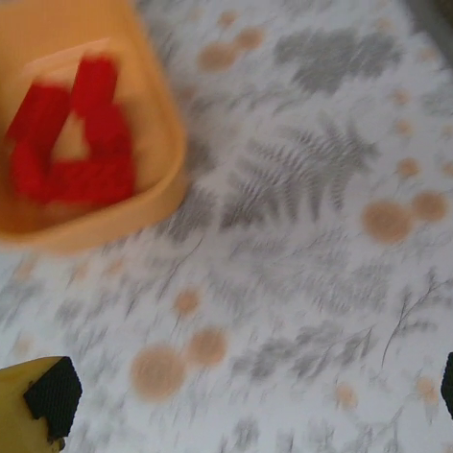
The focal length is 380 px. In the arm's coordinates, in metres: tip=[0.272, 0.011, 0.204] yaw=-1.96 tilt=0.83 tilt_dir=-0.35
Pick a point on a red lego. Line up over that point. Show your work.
Red lego: pixel (95, 82)
Going straight down, the gripper lands at: (271, 381)
Gap right in the picture ≈ -0.158 m
Gap up in the picture ≈ 0.263 m
Picture right, in the arm's axes = (cos(yaw), sin(yaw)) = (cos(-1.96), sin(-1.96)) = (-0.379, -0.925)
Picture up, in the arm's axes = (-sin(yaw), cos(yaw)) = (0.925, -0.379)
Move = gap right × picture right + gap up × picture up = -0.158 × (-0.379, -0.925) + 0.263 × (0.925, -0.379) = (0.303, 0.046) m
Target = tip + move = (0.272, 0.011) + (0.303, 0.046) = (0.575, 0.057) m
Distance to move = √(0.303² + 0.046²) = 0.306 m
Lined up before the move (within 0.02 m)? 0.306 ≥ 0.02, so no
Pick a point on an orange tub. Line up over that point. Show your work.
Orange tub: pixel (8, 43)
Going straight down, the gripper lands at: (271, 381)
Gap right in the picture ≈ -0.237 m
Gap up in the picture ≈ 0.295 m
Picture right, in the arm's axes = (cos(yaw), sin(yaw)) = (cos(-1.96), sin(-1.96)) = (-0.379, -0.925)
Picture up, in the arm's axes = (-sin(yaw), cos(yaw)) = (0.925, -0.379)
Move = gap right × picture right + gap up × picture up = -0.237 × (-0.379, -0.925) + 0.295 × (0.925, -0.379) = (0.363, 0.107) m
Target = tip + move = (0.272, 0.011) + (0.363, 0.107) = (0.635, 0.118) m
Distance to move = √(0.363² + 0.107²) = 0.378 m
Lined up before the move (within 0.02 m)? 0.378 ≥ 0.02, so no
